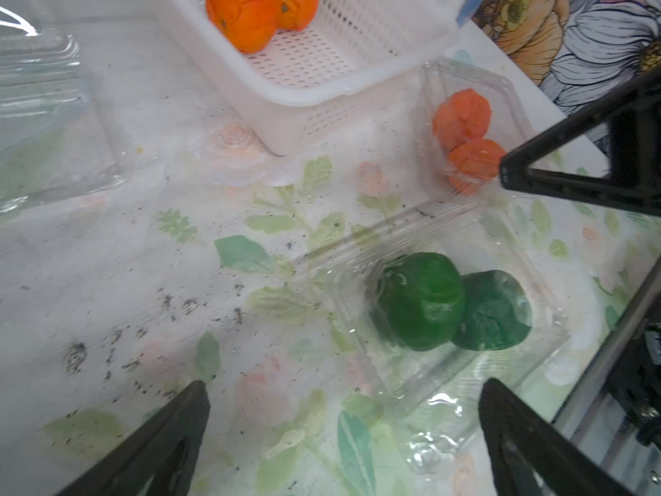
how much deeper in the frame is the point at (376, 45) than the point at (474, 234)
6.2cm

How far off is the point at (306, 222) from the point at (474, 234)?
18.9cm

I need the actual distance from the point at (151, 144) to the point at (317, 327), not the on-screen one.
21.8cm

